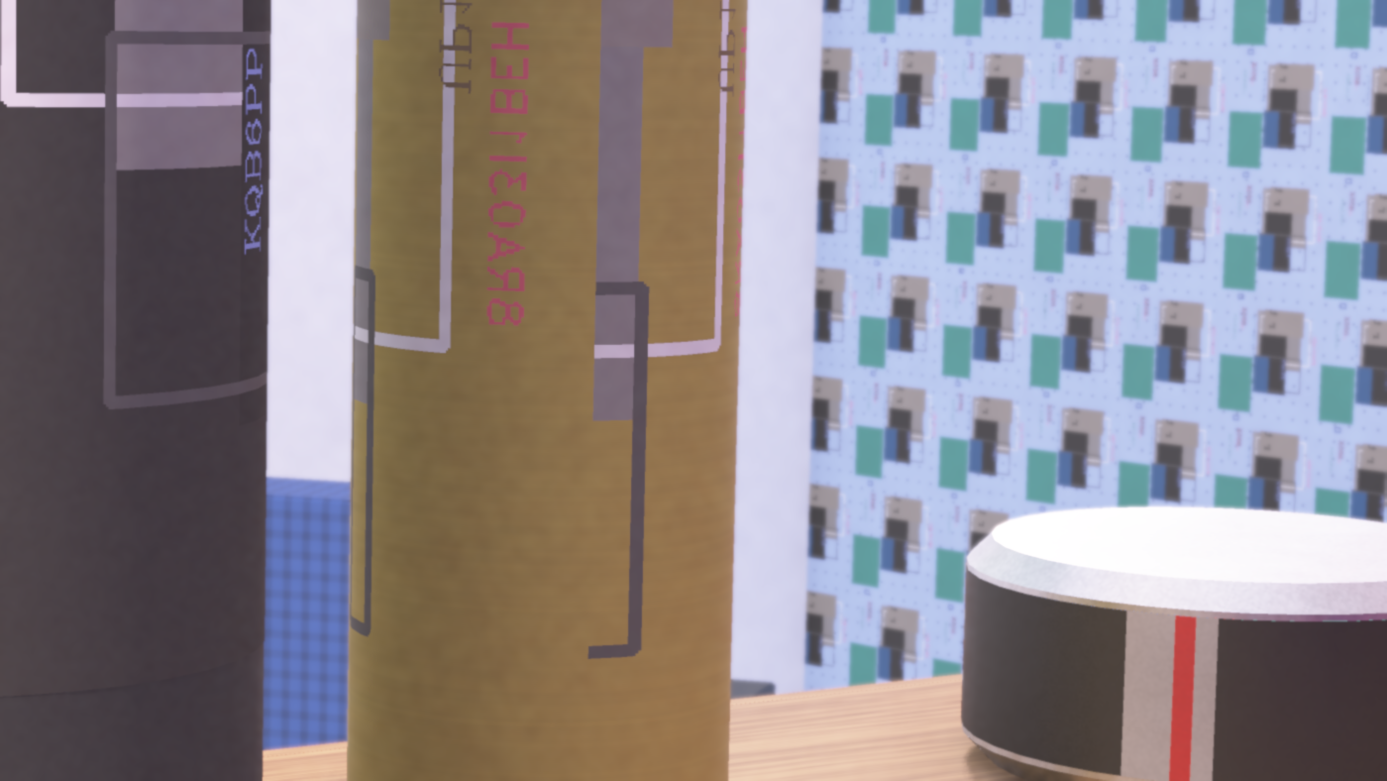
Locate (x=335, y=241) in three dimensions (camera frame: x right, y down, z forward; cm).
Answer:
(-45.3, -18.8, 444.3)

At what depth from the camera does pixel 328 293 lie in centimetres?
444.3

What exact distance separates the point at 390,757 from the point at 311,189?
13.031 ft

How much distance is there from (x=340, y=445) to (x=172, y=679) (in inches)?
161.29

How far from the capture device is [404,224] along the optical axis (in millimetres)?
463

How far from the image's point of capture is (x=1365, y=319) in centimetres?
443.0

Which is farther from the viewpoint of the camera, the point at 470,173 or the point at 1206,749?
the point at 1206,749

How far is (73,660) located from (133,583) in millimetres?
11

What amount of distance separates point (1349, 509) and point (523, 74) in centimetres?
410.6

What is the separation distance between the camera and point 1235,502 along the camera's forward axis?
4.589 metres

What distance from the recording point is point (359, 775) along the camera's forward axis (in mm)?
479

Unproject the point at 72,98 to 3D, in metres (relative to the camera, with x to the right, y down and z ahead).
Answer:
(-0.068, -0.032, 0.386)

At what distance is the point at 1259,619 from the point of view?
516mm

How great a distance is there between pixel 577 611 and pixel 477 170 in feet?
0.194

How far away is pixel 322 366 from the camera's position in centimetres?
444.7

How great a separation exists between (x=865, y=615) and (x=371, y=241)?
4.613 m

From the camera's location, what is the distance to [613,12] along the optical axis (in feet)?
1.489

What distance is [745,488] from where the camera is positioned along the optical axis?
16.489 ft

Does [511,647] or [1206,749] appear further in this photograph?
[1206,749]

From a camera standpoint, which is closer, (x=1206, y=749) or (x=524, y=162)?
(x=524, y=162)

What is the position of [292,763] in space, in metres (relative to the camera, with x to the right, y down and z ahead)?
(-0.062, 0.058, 0.542)
